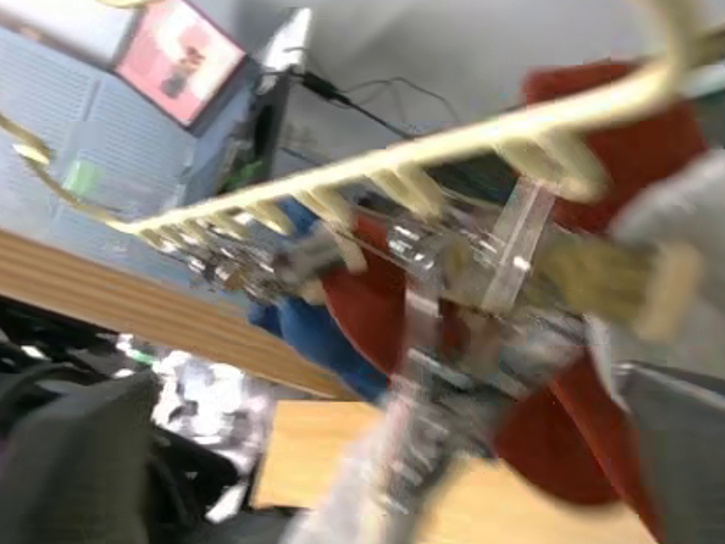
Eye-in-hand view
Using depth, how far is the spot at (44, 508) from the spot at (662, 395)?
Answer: about 3 inches
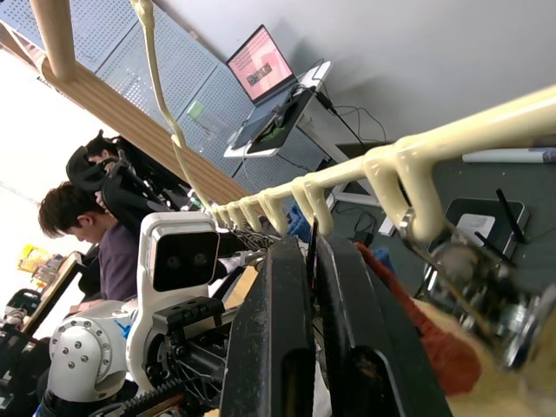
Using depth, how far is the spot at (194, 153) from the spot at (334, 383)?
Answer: about 20 inches
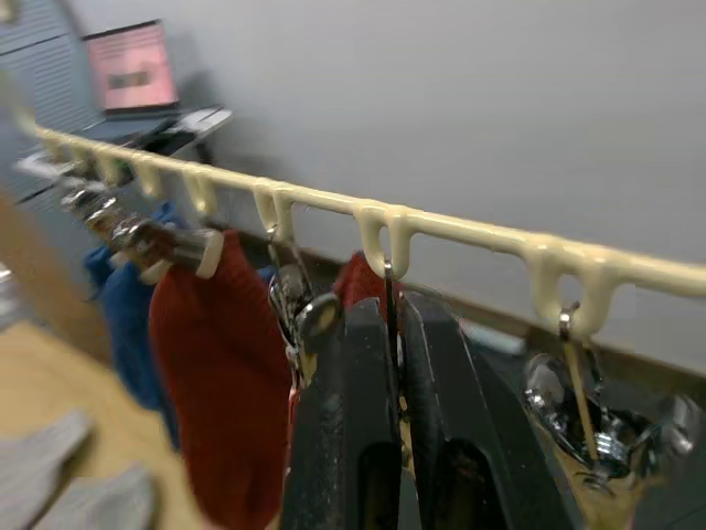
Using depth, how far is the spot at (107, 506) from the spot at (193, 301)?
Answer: about 9 inches
